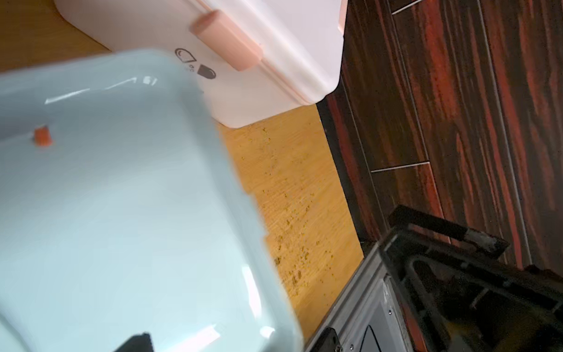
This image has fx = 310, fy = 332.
the surface at (x=353, y=230) vs the surface at (x=525, y=65) nearer: the surface at (x=525, y=65)
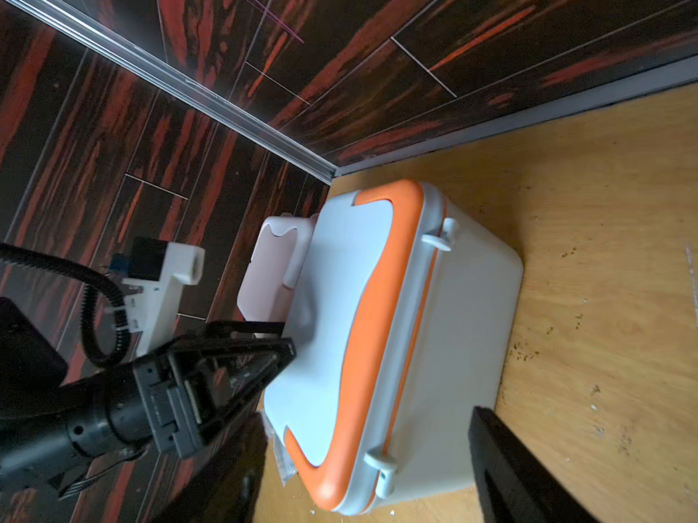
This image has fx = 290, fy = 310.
the surface at (x=331, y=365) vs the surface at (x=351, y=62) nearer: the surface at (x=331, y=365)
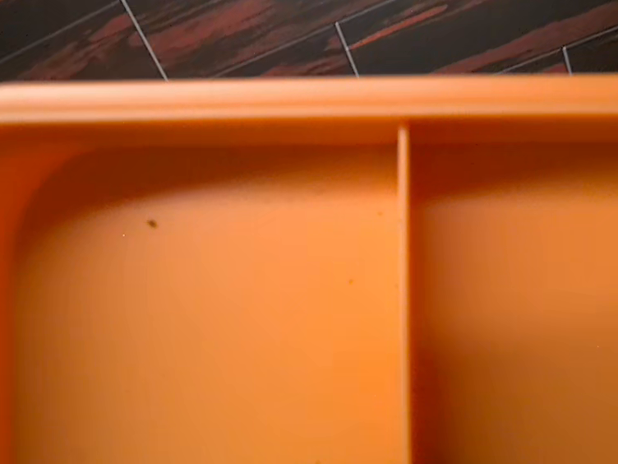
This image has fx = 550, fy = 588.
the surface at (x=122, y=16) vs the surface at (x=10, y=158) nearer: the surface at (x=10, y=158)
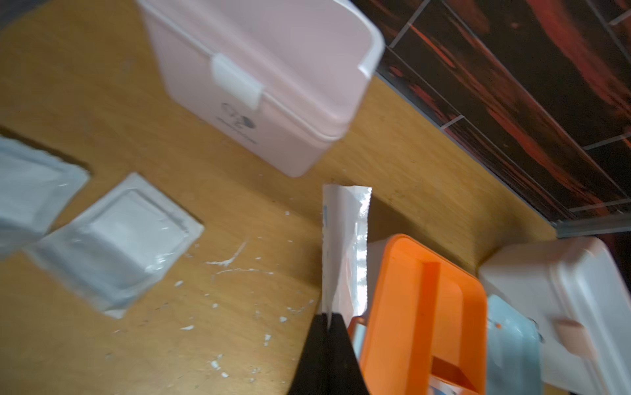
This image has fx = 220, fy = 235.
the surface at (x=476, y=65) vs the surface at (x=423, y=330) nearer: the surface at (x=423, y=330)
